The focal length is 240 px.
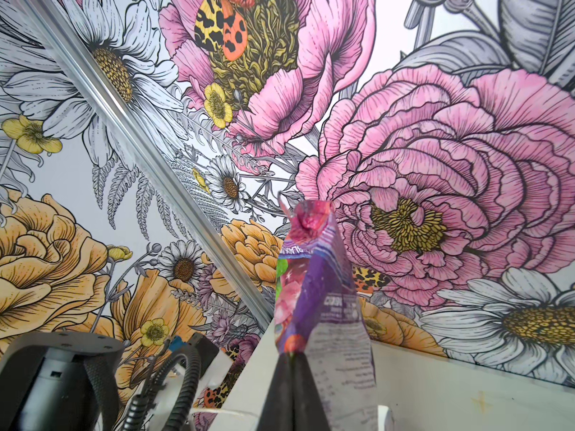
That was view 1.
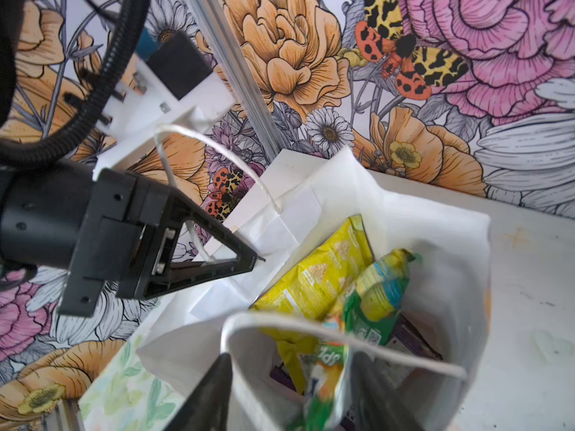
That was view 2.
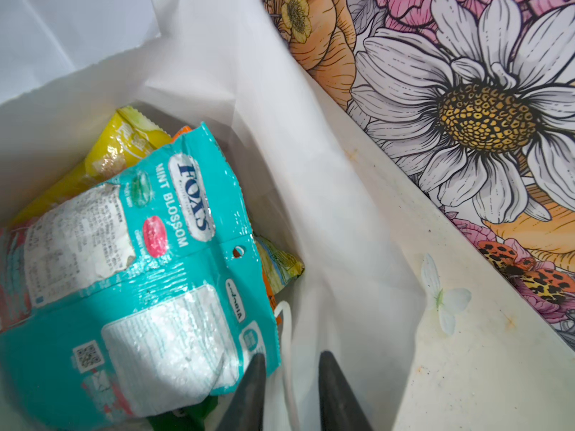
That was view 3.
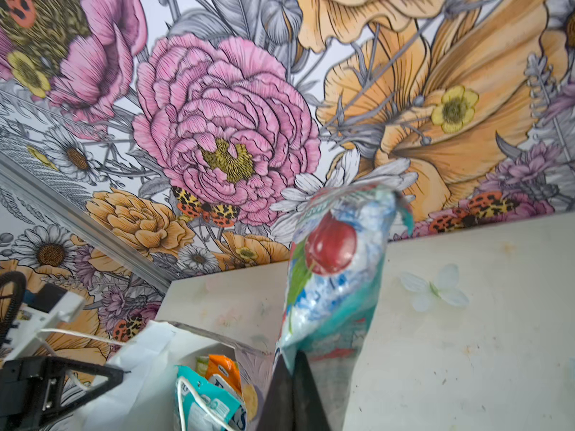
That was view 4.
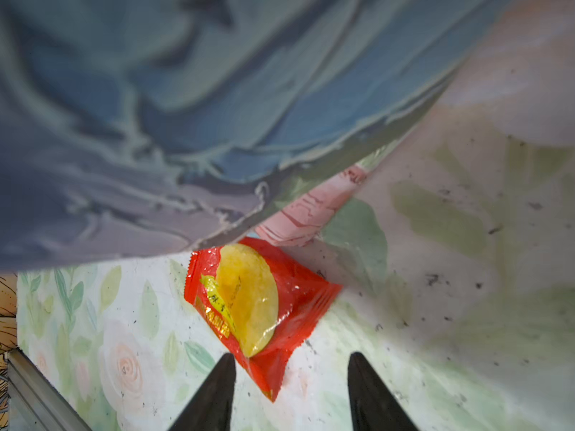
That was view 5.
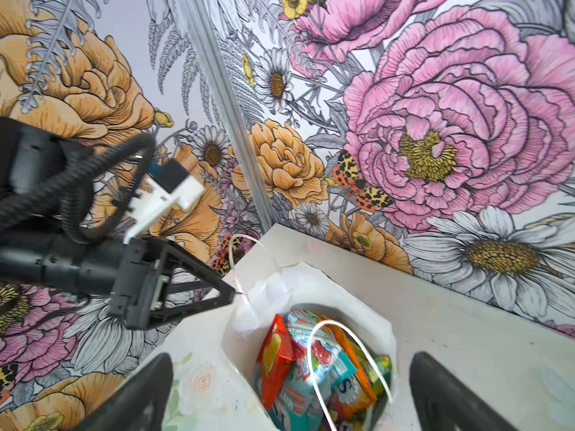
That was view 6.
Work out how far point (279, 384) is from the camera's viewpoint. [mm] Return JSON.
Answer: {"result_mm": 334}
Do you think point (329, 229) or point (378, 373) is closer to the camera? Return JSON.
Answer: {"result": "point (378, 373)"}
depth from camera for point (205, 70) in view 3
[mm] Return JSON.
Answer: {"result_mm": 155}
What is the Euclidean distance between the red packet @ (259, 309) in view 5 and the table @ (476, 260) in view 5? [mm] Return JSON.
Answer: {"result_mm": 103}
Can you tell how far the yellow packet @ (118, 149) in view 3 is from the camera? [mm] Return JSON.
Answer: {"result_mm": 169}
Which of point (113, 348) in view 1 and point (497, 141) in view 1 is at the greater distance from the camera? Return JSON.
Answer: {"result": "point (497, 141) in view 1"}
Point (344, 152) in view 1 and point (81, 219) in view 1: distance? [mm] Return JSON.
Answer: {"result_mm": 477}
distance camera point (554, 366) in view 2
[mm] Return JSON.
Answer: {"result_mm": 257}
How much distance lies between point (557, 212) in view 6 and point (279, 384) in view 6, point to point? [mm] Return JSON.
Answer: {"result_mm": 467}
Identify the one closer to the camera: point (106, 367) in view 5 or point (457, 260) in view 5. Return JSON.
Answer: {"result": "point (457, 260) in view 5"}
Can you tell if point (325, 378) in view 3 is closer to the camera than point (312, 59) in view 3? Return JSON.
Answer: {"result": true}
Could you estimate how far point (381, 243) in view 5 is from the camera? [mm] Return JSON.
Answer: {"result_mm": 119}
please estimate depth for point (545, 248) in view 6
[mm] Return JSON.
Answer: {"result_mm": 380}
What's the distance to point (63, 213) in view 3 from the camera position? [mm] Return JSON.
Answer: {"result_mm": 152}
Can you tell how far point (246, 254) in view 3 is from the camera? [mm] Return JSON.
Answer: {"result_mm": 154}
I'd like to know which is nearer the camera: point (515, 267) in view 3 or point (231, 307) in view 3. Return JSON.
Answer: {"result": "point (231, 307) in view 3"}
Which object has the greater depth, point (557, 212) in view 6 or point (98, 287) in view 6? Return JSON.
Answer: {"result": "point (557, 212) in view 6"}
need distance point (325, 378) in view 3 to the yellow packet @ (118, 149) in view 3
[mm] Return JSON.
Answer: {"result_mm": 183}
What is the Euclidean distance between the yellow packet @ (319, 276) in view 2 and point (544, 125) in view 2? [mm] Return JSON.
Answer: {"result_mm": 313}
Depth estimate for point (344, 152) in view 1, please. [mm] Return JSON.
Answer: {"result_mm": 322}
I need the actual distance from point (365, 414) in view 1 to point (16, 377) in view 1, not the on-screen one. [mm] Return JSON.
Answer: {"result_mm": 226}
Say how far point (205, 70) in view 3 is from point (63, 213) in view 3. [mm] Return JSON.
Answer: {"result_mm": 120}
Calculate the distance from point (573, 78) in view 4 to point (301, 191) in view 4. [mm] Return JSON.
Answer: {"result_mm": 410}
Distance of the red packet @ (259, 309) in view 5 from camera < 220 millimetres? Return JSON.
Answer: {"result": true}
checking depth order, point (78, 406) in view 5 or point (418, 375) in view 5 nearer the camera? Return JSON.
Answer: {"result": "point (418, 375) in view 5"}
